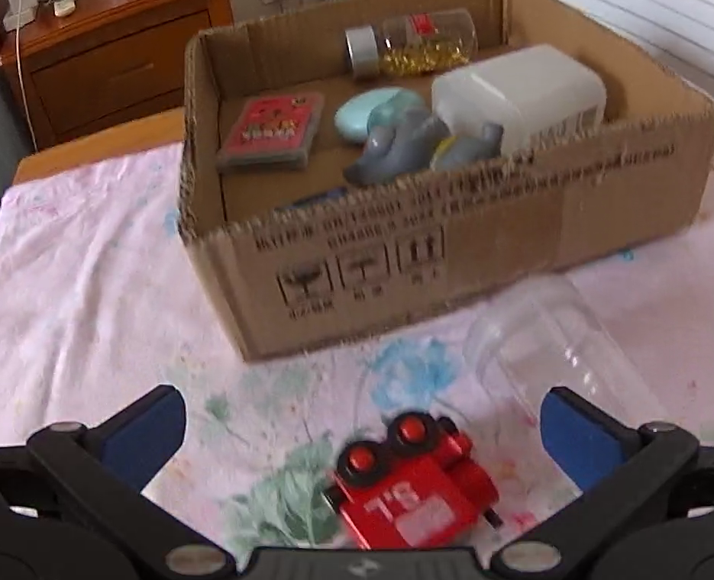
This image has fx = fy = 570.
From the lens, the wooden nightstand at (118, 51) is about 38.3 inches away.
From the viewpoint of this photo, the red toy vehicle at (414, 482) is 7.2 inches away.
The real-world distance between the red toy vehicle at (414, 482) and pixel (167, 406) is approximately 3.5 inches.
